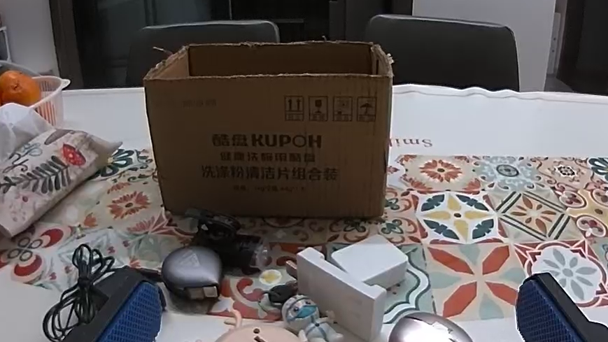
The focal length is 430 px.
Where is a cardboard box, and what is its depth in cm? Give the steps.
Pixel: (258, 129)
Edges: (150, 129), (389, 129)
Span in the image = 389 - 150 = 239 px
Actual span ≈ 22.2 cm
Distance = focal length · actual span / span in the image = 430 · 22.2 / 239 = 39.9 cm
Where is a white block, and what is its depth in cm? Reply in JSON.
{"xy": [355, 302], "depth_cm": 28.7}
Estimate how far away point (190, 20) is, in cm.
167.8
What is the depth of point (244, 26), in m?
0.878
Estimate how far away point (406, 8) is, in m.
1.538
